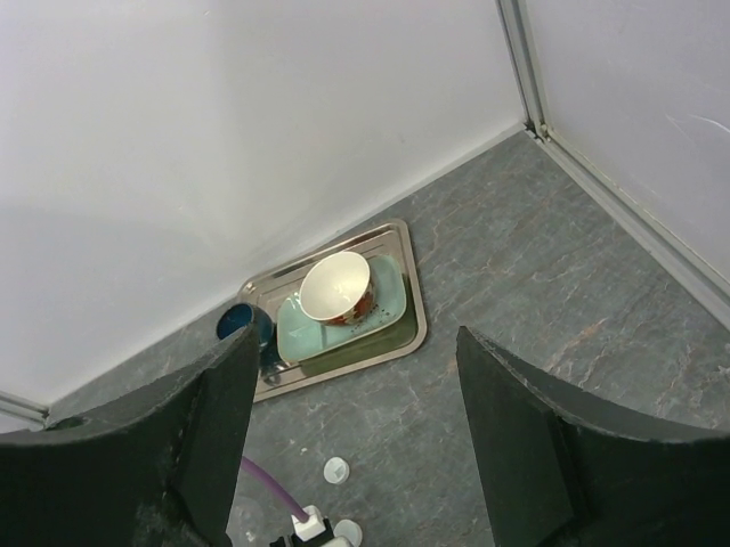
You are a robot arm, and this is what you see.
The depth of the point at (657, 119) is 18.3 inches.
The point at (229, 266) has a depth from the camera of 33.3 inches.
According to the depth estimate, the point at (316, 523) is 12.6 inches from the camera.
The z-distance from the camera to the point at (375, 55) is 25.4 inches.
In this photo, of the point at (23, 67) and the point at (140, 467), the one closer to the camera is the point at (140, 467).
